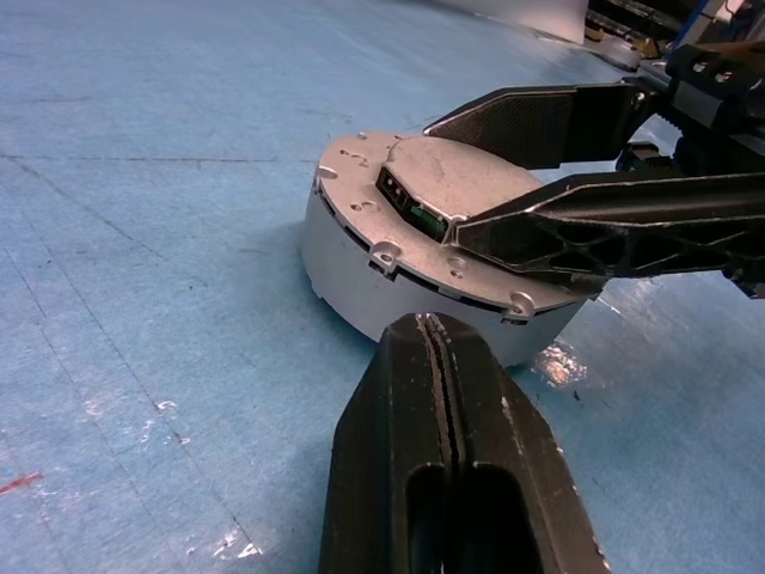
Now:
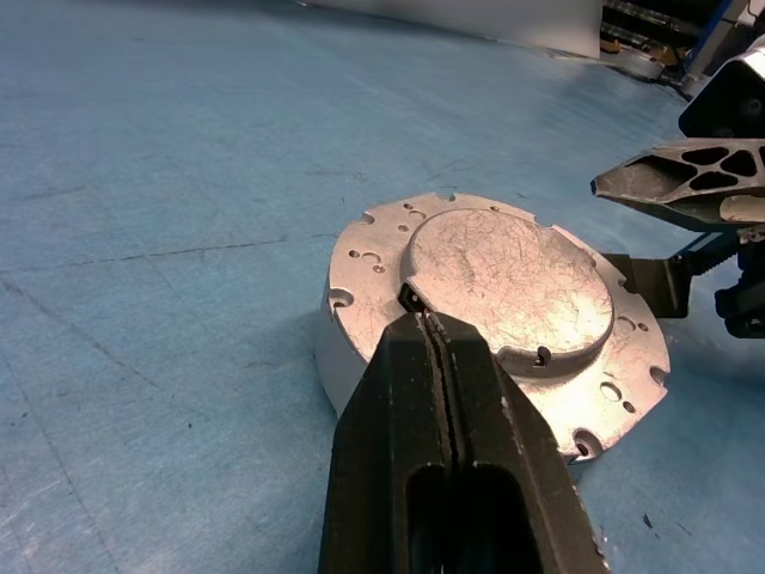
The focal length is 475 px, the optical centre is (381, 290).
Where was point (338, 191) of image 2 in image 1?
[325, 128]
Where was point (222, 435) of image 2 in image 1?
[219, 296]
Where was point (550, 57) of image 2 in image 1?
[535, 38]
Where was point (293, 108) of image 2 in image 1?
[284, 55]
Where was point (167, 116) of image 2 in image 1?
[165, 48]
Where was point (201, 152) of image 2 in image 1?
[197, 82]
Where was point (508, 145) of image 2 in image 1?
hidden
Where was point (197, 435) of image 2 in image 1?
[197, 294]
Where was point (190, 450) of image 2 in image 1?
[192, 303]
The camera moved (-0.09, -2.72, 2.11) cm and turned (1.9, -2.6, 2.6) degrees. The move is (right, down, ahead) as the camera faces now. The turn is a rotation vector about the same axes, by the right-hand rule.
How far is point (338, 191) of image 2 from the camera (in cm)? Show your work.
Match in image 1: (325, 128)
Lens distortion: small
Corrected for the turn = (325, 128) rotated by (-1.9, 2.6, -2.6) degrees = (340, 148)
Shift in y = 148 - 191 = -43 px
Pixels from centre = 148 - 290 = -142 px
Depth = (focal length · move down - pixels from centre · move ahead) / shift = (475 · (-2.72) - (-142) · 2.11) / (-43) = (-1292 - (-299.62)) / (-43) = -992.38 / (-43) = 23.1 cm
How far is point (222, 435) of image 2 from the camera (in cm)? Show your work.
Match in image 1: (219, 296)
Lens distortion: small
Corrected for the turn = (219, 296) rotated by (-1.9, 2.6, -2.6) degrees = (243, 318)
Shift in y = 318 - 435 = -117 px
Pixels from centre = 318 - 290 = 28 px
Depth = (focal length · move down - pixels from centre · move ahead) / shift = (475 · (-2.72) - 28 · 2.11) / (-117) = (-1292 - 59.08) / (-117) = -1351.08 / (-117) = 11.5 cm
